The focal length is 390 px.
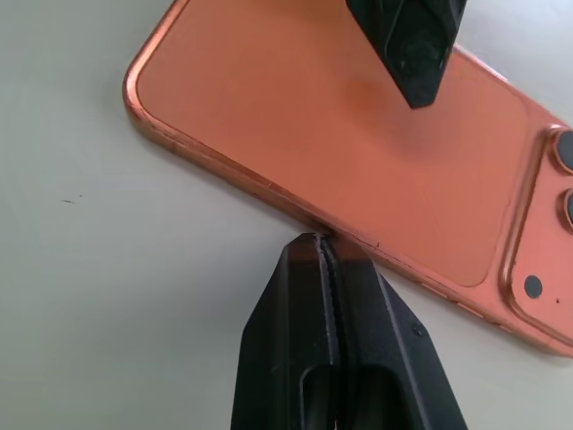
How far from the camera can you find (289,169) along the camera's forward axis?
0.314 feet

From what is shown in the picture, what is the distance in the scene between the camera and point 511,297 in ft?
0.361

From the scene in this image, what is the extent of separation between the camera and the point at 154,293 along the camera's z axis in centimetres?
8.9

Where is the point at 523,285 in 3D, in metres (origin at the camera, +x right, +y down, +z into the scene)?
(0.070, 0.021, 0.112)

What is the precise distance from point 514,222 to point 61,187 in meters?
0.126

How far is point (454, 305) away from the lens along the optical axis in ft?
0.370

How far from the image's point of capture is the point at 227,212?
0.322ft

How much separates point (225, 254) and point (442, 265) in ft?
0.195

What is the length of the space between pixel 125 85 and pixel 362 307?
0.237ft

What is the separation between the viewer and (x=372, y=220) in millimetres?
100

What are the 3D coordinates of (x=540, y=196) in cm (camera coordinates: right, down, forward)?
(8.2, -0.6, 12.3)

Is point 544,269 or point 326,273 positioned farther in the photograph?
point 544,269

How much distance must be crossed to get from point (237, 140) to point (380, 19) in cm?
4.5

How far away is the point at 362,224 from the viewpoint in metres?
0.099

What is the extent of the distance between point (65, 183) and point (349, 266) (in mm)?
67

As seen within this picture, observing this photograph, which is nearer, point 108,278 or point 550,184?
point 108,278

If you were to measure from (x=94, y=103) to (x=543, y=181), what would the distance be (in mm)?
135

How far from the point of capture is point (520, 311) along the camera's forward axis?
0.110m

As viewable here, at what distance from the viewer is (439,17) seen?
8.8 cm

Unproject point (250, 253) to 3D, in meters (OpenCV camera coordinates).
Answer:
(-0.009, 0.010, 0.098)
